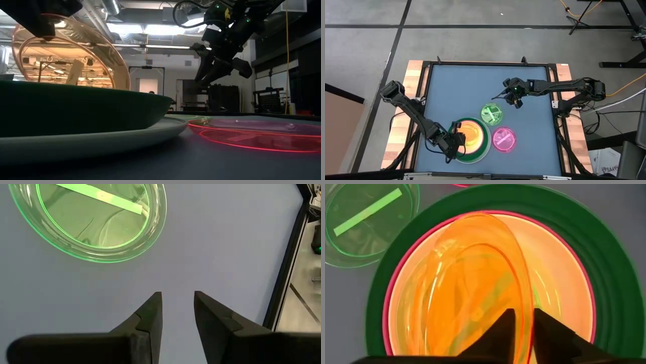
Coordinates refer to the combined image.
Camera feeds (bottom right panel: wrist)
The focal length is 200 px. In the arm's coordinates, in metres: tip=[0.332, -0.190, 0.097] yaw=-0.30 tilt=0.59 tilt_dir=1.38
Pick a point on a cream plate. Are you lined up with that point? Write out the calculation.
Cream plate: pixel (563, 273)
Going straight down, the gripper lands at: (520, 322)
Error right in the picture ≈ 0.041 m
Error up in the picture ≈ 0.045 m
Picture right, in the arm's axes = (cos(yaw), sin(yaw)) = (cos(-0.30), sin(-0.30)) = (0.955, -0.296)
Picture up, in the arm's axes = (-sin(yaw), cos(yaw)) = (0.296, 0.955)
Move = error right * picture right + error up * picture up = 0.041 * (0.955, -0.296) + 0.045 * (0.296, 0.955) = (0.052, 0.031) m
New position = tip + move = (0.332, -0.190) + (0.052, 0.031) = (0.384, -0.159) m
Distance to move = sqrt(0.052^2 + 0.031^2) = 0.061 m
Lined up (within 0.02 m)? 0.061 >= 0.02, so no
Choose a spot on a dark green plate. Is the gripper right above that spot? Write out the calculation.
Dark green plate: pixel (612, 280)
Going straight down, the gripper lands at: (520, 322)
Error right in the picture ≈ 0.088 m
Error up in the picture ≈ 0.039 m
Picture right, in the arm's axes = (cos(yaw), sin(yaw)) = (cos(-0.30), sin(-0.30)) = (0.955, -0.296)
Picture up, in the arm's axes = (-sin(yaw), cos(yaw)) = (0.296, 0.955)
Move = error right * picture right + error up * picture up = 0.088 * (0.955, -0.296) + 0.039 * (0.296, 0.955) = (0.096, 0.011) m
New position = tip + move = (0.332, -0.190) + (0.096, 0.011) = (0.428, -0.179) m
Distance to move = sqrt(0.096^2 + 0.011^2) = 0.097 m
Lined up (within 0.02 m)? 0.097 >= 0.02, so no
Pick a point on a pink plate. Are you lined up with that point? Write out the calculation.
Pink plate: pixel (387, 310)
Going straight down, the gripper lands at: (520, 322)
Error right in the picture ≈ -0.127 m
Error up in the picture ≈ 0.010 m
Picture right, in the arm's axes = (cos(yaw), sin(yaw)) = (cos(-0.30), sin(-0.30)) = (0.955, -0.296)
Picture up, in the arm's axes = (-sin(yaw), cos(yaw)) = (0.296, 0.955)
Move = error right * picture right + error up * picture up = -0.127 * (0.955, -0.296) + 0.010 * (0.296, 0.955) = (-0.118, 0.047) m
New position = tip + move = (0.332, -0.190) + (-0.118, 0.047) = (0.214, -0.143) m
Distance to move = sqrt((-0.118)^2 + 0.047^2) = 0.127 m
Lined up (within 0.02 m)? 0.127 >= 0.02, so no
